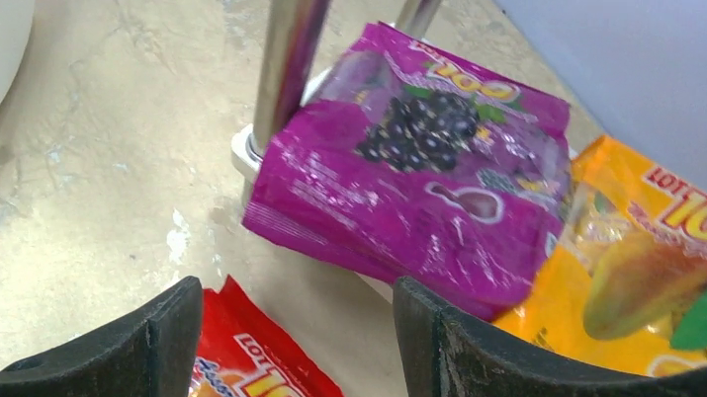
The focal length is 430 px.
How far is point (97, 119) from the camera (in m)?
0.332
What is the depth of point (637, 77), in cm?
43.6
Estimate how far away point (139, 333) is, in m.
0.093
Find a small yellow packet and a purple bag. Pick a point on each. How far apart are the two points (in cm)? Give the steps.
Small yellow packet: at (616, 310), depth ≈ 21.1 cm
Purple bag: at (412, 184), depth ≈ 20.8 cm
Difference across the image ≈ 12.0 cm
Depth difference = 21.1 − 20.8 = 0.3 cm
Distance = √(difference across the image² + depth difference²) = √(12.0² + 0.3²) = 12.0 cm
